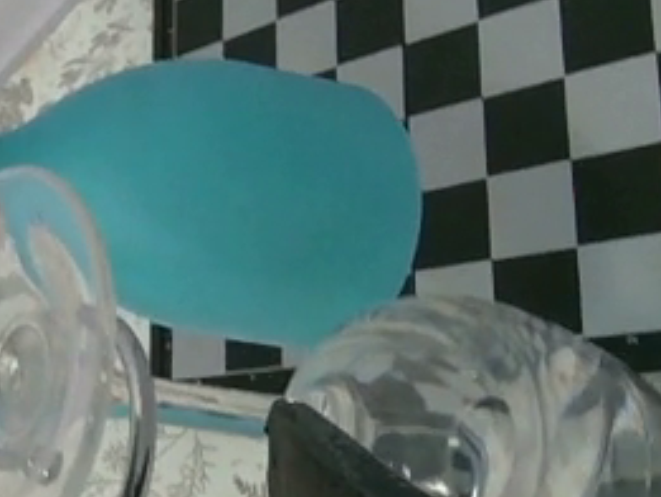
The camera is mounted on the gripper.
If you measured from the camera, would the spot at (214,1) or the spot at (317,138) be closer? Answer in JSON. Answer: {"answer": "spot at (317,138)"}
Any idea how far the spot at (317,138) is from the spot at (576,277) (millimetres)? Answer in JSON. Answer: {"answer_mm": 185}
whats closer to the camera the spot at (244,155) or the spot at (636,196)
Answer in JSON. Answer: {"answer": "spot at (244,155)"}
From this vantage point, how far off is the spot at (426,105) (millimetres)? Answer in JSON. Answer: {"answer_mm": 510}
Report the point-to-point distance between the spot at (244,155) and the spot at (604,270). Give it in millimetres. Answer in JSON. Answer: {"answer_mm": 207}
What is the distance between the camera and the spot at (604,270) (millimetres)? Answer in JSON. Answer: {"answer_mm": 451}
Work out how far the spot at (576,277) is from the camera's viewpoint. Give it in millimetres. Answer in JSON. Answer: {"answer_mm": 456}
